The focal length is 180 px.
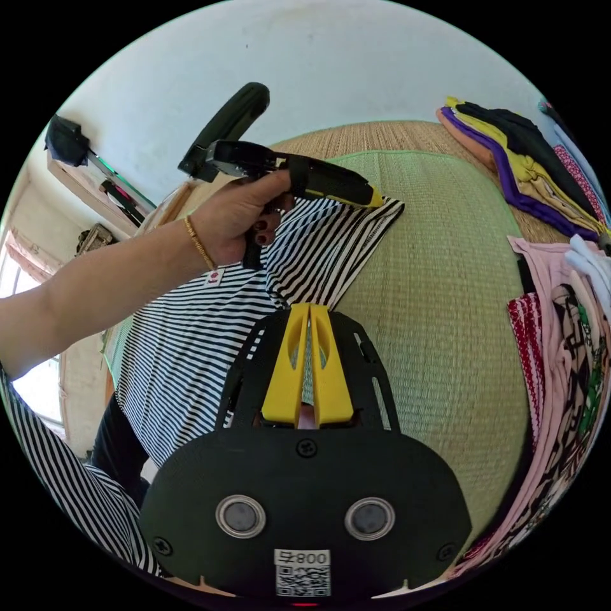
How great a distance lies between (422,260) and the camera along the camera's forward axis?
164 mm

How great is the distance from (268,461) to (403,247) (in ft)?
0.71

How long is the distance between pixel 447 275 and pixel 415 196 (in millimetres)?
133

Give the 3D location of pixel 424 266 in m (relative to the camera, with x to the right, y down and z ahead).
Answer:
(0.126, -0.047, 0.162)

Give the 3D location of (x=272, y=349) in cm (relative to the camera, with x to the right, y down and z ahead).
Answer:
(-1.6, 1.8, 8.4)

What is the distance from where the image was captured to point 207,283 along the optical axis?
0.966 ft

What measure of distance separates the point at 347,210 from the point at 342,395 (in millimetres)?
230

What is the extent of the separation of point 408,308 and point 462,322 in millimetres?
57

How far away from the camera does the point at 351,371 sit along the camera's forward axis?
7.5cm

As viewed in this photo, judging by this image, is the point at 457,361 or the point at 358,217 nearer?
the point at 457,361

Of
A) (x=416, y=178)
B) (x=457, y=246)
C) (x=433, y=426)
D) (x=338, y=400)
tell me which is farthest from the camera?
(x=416, y=178)

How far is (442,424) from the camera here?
107 millimetres

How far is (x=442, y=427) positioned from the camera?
4.17 inches

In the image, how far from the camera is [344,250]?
0.20 meters

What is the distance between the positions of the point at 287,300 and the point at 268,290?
0.03 m

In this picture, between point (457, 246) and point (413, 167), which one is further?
point (413, 167)

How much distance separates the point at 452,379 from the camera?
118mm

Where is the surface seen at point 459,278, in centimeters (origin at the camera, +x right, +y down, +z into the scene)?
(15.9, -3.3, 14.1)

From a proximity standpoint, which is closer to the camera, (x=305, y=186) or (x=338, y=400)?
(x=338, y=400)

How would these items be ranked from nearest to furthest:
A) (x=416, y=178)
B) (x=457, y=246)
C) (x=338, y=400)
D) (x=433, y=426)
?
(x=338, y=400) < (x=433, y=426) < (x=457, y=246) < (x=416, y=178)

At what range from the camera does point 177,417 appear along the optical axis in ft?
0.70

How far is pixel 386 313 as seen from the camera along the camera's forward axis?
16.2cm

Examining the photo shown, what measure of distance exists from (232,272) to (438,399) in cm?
31.5
